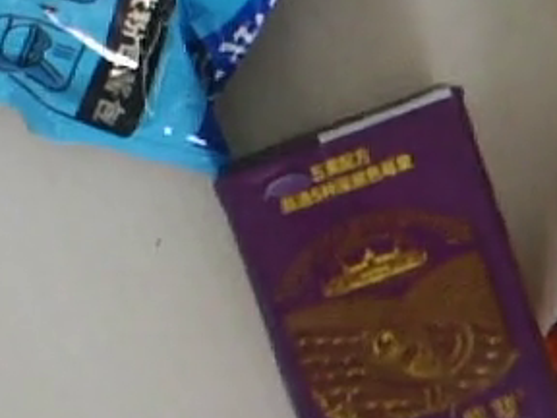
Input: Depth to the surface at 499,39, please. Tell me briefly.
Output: Approximately 0.205 m.
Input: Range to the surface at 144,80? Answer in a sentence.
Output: It's about 0.187 m away.
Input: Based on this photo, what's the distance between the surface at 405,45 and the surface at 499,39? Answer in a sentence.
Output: It's about 0.020 m.
